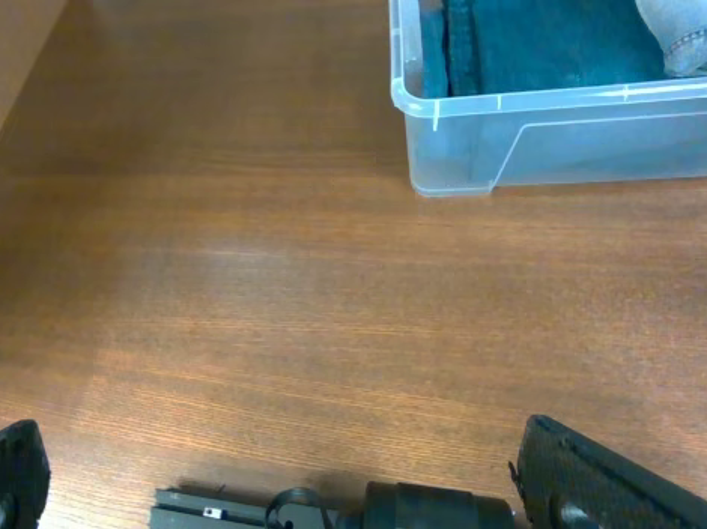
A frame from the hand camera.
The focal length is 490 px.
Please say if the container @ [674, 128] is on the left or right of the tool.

Right

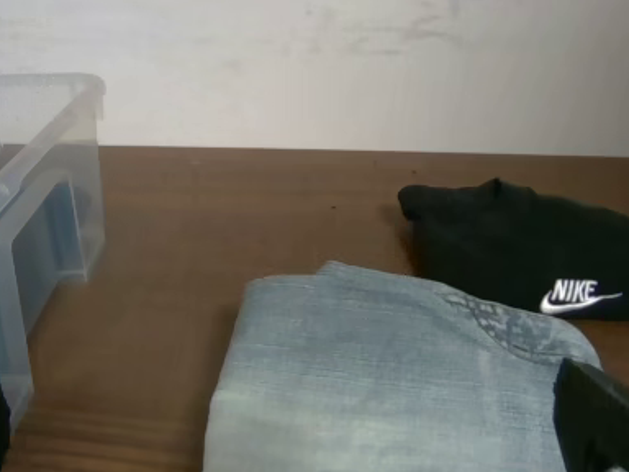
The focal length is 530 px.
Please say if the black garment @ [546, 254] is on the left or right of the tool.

Right

